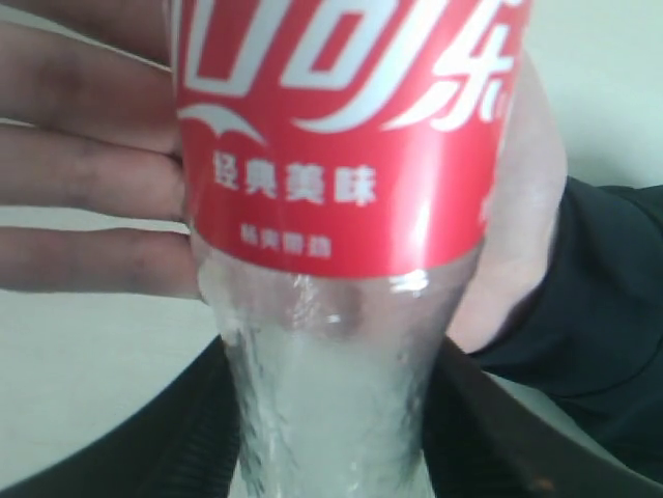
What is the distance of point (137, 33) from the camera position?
0.111 metres

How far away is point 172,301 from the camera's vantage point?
24.7cm

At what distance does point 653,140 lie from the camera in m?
0.285

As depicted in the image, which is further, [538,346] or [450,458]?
[538,346]

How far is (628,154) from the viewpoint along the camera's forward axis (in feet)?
0.930

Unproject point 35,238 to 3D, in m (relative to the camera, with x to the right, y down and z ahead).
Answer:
(-0.065, 0.002, 0.114)

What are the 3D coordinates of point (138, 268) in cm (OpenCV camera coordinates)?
(-4.5, 0.9, 12.1)

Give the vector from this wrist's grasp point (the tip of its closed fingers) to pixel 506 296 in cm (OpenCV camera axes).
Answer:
(5.5, -1.2, 4.4)

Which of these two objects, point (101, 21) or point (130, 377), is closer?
point (101, 21)

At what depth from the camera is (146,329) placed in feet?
0.811

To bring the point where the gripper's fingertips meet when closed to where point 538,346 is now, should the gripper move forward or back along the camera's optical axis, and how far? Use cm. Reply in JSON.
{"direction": "forward", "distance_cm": 5.9}

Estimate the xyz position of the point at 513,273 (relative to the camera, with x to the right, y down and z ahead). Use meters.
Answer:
(0.057, 0.014, 0.160)

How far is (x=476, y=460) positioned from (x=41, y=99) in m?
0.106

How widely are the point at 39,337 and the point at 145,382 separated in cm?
5.2

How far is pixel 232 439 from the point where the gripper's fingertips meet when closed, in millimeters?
28

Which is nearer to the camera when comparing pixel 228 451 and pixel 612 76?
pixel 228 451

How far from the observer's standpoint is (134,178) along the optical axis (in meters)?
0.117

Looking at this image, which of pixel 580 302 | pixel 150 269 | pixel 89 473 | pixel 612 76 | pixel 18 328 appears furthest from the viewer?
pixel 612 76

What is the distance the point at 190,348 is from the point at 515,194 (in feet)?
0.577

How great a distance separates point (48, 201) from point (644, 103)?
29.2 centimetres

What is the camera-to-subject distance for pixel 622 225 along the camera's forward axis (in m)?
0.182

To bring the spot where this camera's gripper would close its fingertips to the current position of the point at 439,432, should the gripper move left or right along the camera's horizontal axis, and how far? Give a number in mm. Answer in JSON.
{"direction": "right", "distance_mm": 20}

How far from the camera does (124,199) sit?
0.390 ft

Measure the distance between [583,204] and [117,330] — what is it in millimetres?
208

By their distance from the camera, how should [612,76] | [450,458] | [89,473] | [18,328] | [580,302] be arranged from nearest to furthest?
[89,473]
[450,458]
[580,302]
[18,328]
[612,76]

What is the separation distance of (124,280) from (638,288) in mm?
166

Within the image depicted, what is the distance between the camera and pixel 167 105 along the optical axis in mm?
114
